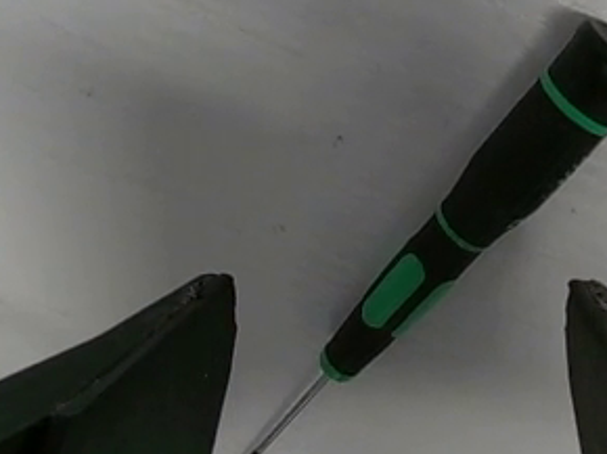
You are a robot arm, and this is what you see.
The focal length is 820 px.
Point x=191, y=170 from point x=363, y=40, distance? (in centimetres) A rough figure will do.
5 cm.
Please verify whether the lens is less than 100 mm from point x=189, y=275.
Nope.
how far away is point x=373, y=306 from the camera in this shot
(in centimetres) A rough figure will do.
18 cm.
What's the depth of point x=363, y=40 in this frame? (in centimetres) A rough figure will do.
16 cm.
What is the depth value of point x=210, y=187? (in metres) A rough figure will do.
0.18 m.
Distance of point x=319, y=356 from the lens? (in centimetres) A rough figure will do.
20 cm.
